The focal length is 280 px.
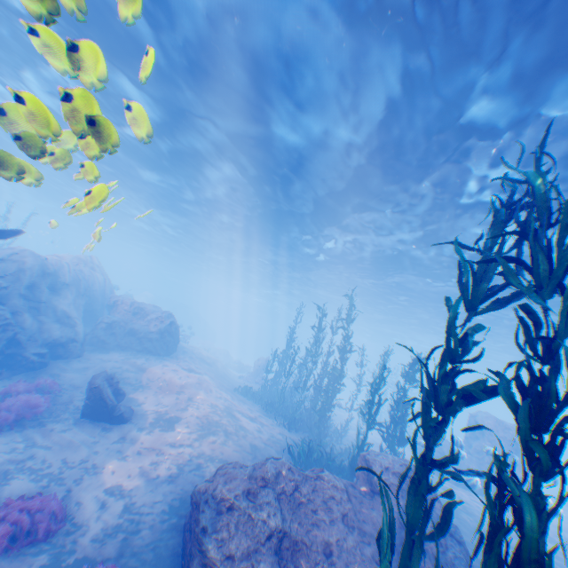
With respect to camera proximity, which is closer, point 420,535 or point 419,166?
point 420,535

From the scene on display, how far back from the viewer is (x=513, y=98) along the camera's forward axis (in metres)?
8.46

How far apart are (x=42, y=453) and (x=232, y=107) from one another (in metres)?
14.4

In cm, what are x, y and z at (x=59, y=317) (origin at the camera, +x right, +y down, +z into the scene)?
(-1154, 171, 1457)

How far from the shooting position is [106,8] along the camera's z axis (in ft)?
33.7

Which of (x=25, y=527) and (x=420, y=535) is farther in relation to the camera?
(x=25, y=527)

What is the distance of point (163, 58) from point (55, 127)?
10.4 m

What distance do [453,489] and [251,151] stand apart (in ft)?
68.9

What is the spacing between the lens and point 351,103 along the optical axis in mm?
10430

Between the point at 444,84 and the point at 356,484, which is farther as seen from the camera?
the point at 444,84

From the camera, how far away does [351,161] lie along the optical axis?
1313 centimetres

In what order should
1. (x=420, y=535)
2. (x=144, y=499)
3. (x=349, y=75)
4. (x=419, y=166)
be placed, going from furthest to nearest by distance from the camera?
(x=419, y=166) > (x=349, y=75) > (x=144, y=499) > (x=420, y=535)

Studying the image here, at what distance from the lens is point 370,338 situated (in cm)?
5669

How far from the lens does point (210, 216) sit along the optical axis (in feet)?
83.3

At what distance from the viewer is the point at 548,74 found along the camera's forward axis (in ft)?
25.1

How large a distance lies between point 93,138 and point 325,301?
3782cm

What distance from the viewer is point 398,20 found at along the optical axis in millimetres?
7684

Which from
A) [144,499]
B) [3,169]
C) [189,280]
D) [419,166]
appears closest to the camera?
[3,169]

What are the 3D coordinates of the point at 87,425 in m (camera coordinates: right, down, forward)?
(-7.11, 5.12, 10.27)

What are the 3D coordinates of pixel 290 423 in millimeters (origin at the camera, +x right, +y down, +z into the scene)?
(361, 7590, 15422)

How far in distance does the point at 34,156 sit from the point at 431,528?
1099 centimetres

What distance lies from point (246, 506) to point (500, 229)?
7.18 metres

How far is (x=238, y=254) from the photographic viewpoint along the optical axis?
110 feet
